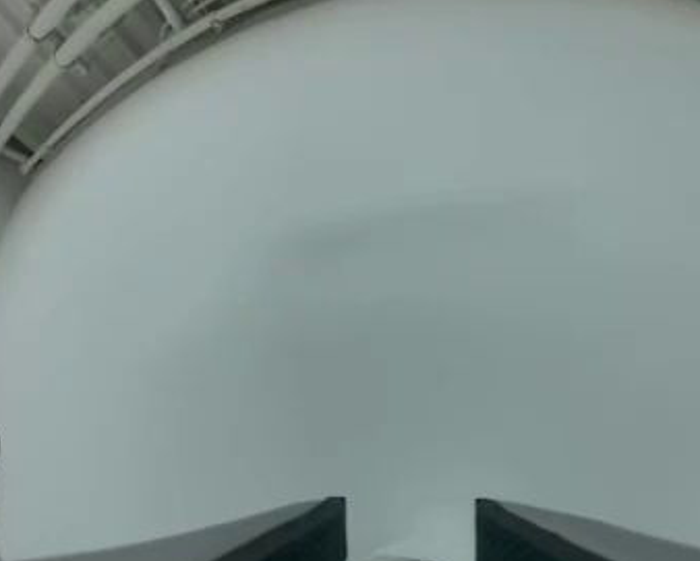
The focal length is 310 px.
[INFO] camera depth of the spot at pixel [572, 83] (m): 0.39
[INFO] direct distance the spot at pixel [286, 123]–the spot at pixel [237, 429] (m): 0.49
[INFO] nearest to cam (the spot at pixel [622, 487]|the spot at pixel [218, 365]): spot at pixel [622, 487]
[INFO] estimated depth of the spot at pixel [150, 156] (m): 0.74
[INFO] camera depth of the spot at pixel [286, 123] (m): 0.54
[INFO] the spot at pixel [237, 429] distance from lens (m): 0.29
